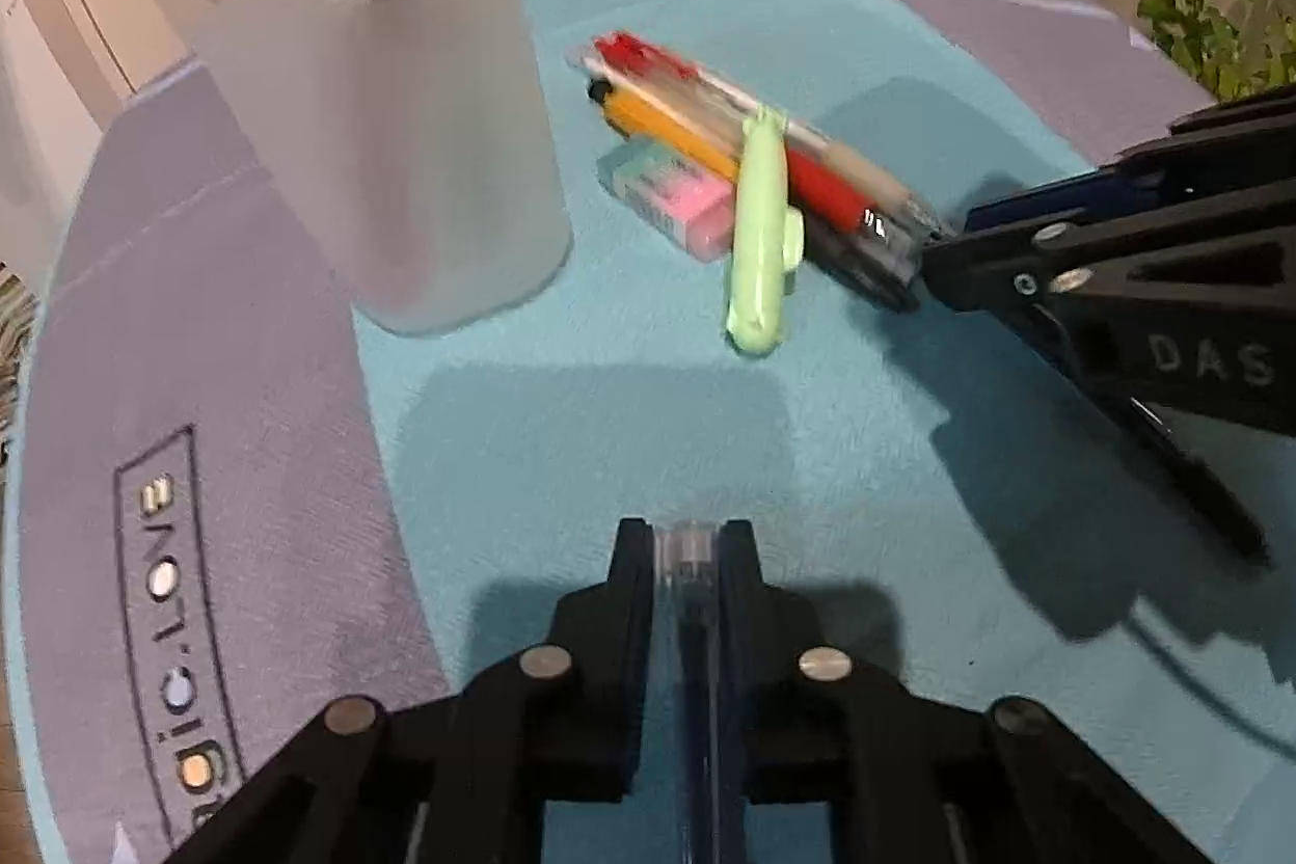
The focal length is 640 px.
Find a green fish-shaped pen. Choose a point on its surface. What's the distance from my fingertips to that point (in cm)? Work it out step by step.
Where the fingertips would meet: at (692, 545), depth ≈ 13.1 cm
Green fish-shaped pen: at (767, 252), depth ≈ 15.3 cm
Forward = object depth - fingertip depth = 15.3 - 13.1 = 2.2 cm
Right of the fingertips ≈ 1.8 cm
Down from the fingertips ≈ -6.6 cm
Total distance = √(forward² + right² + down²) = √(2.2² + 1.8² + (-6.6)²) = 7.2 cm
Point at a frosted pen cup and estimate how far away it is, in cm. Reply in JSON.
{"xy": [392, 111], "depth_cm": 10.4}
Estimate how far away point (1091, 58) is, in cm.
23.8
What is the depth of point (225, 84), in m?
0.088
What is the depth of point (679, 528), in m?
0.131
